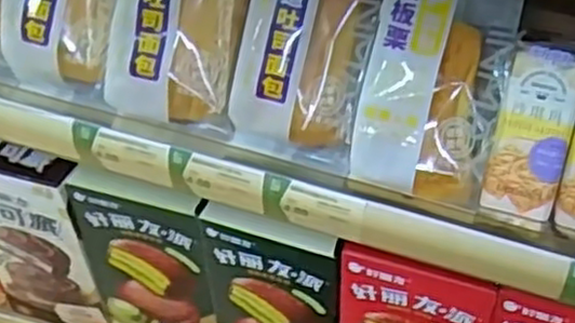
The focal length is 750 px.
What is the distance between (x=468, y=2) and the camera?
0.49 m

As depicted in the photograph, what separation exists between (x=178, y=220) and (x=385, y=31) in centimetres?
23.7

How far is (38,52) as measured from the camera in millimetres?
558

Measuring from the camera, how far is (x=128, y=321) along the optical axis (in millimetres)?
744

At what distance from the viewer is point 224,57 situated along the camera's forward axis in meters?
0.51

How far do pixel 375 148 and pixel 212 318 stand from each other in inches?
11.53

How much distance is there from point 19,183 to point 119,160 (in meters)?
0.12

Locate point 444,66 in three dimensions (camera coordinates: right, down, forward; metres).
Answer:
(0.100, -0.060, 0.467)

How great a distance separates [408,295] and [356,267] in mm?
44

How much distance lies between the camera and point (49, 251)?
0.69 metres

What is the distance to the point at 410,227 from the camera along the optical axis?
49.2cm

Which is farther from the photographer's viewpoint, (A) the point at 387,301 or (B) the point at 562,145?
(A) the point at 387,301

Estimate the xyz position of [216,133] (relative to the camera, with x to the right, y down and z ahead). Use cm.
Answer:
(-4.7, -2.0, 54.3)

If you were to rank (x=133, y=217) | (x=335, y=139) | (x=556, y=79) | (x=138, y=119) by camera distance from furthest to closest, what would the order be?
(x=133, y=217) → (x=138, y=119) → (x=335, y=139) → (x=556, y=79)

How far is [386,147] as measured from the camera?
1.534ft

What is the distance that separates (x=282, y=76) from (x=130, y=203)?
0.18 m

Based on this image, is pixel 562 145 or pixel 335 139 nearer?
pixel 562 145

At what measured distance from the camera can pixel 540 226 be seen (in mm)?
452

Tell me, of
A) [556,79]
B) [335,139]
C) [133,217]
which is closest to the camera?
[556,79]

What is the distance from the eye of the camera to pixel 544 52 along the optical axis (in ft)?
1.44

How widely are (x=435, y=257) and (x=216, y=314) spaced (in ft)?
0.82

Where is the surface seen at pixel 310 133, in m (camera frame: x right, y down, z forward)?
(0.017, -0.019, 0.503)
